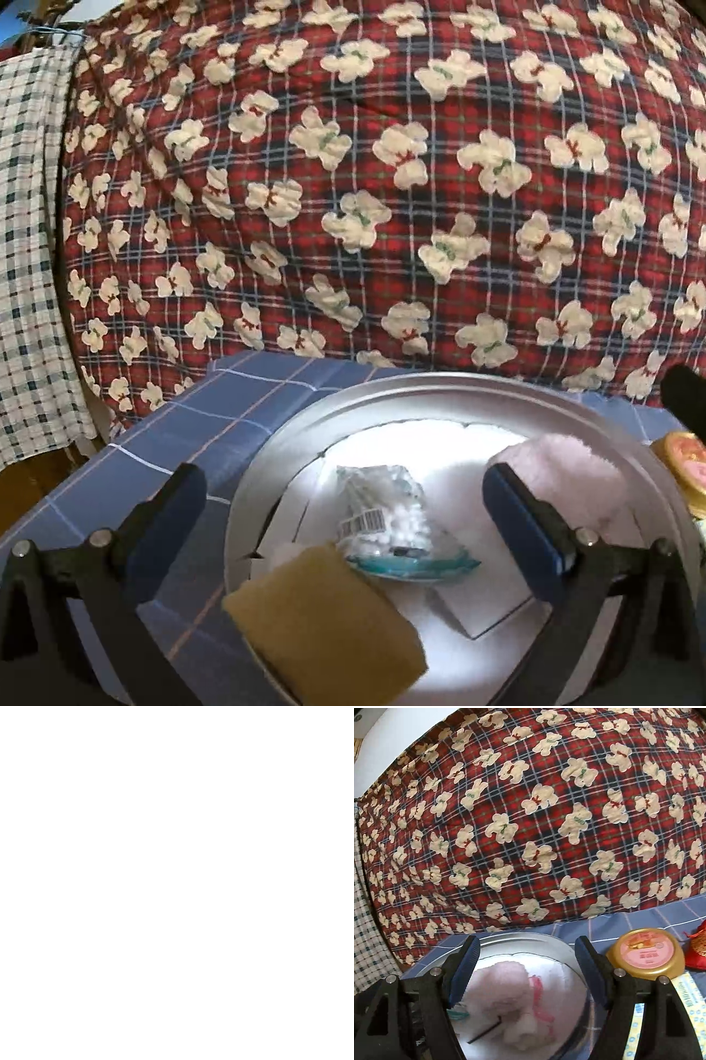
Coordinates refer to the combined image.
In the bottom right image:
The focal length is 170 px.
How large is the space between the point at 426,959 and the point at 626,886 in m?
0.56

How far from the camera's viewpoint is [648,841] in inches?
11.54

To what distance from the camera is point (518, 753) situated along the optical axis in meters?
0.30

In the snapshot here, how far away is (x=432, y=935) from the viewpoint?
553 millimetres

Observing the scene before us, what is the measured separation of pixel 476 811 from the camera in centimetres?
34.6

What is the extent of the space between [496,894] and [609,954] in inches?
11.45

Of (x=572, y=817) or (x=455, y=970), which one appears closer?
(x=455, y=970)

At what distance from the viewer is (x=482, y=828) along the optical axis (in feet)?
1.16

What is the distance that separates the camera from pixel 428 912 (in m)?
0.53

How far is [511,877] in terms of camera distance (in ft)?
1.25

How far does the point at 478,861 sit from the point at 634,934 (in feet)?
1.16

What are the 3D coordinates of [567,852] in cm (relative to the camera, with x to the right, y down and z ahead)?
(7.9, -6.6, 33.7)

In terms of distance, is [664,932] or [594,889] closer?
[664,932]

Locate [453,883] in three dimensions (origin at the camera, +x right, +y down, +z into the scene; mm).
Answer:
(-206, -5, 416)

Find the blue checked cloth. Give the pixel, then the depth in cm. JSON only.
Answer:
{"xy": [660, 908], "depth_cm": 31.1}

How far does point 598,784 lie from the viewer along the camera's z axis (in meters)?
0.28

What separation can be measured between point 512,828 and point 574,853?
140 millimetres

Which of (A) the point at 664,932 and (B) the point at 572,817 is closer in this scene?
(A) the point at 664,932
